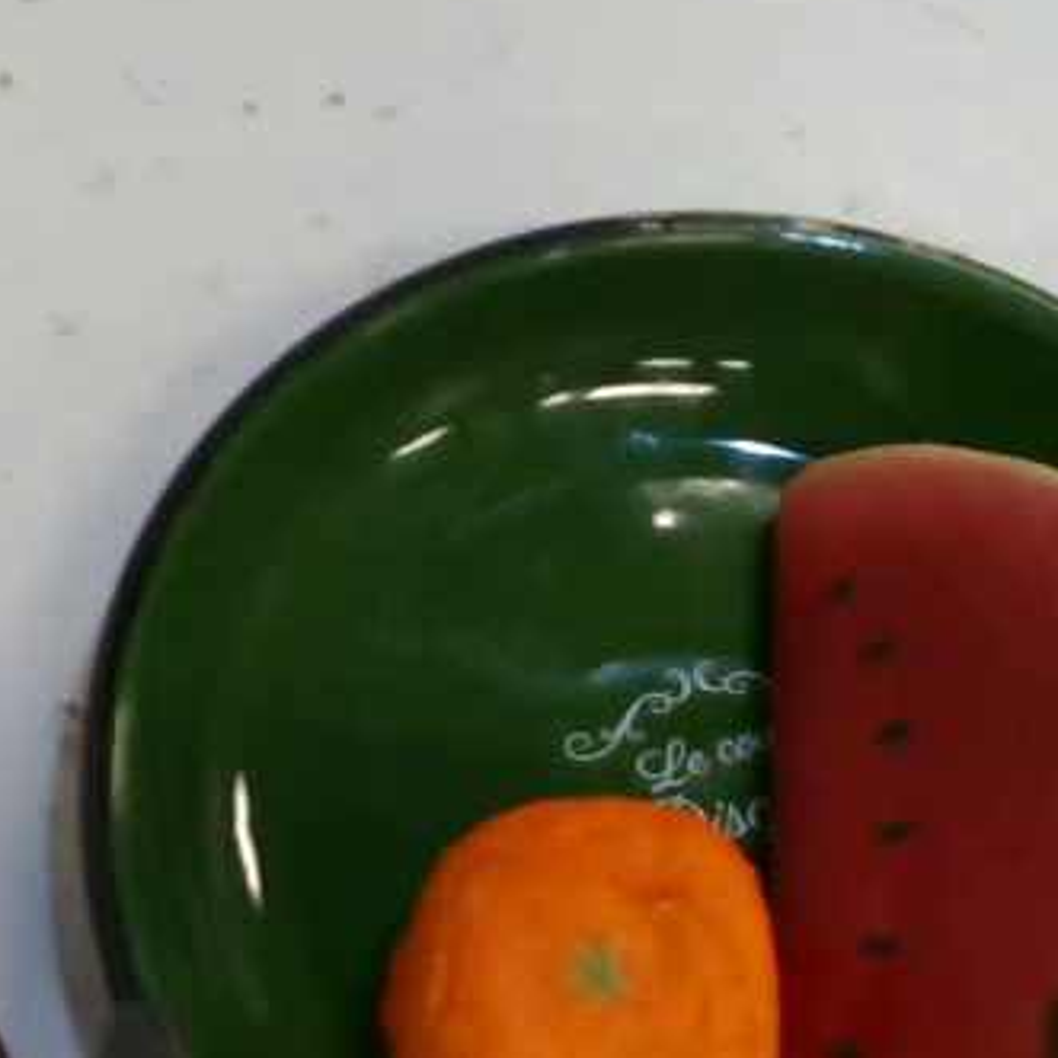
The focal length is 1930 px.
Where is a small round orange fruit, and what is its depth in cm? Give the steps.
Pixel: (586, 1005)
Edges: (381, 1024), (779, 989)
Span in the image = √((779 - 381)² + (1024 - 989)²) = 400 px
Physical span ≈ 6.0 cm
Distance = focal length × physical span / span in the image = 1930 × 6.0 / 400 = 28.9 cm
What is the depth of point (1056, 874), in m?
0.299
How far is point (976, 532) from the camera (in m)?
0.331
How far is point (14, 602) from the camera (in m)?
0.361
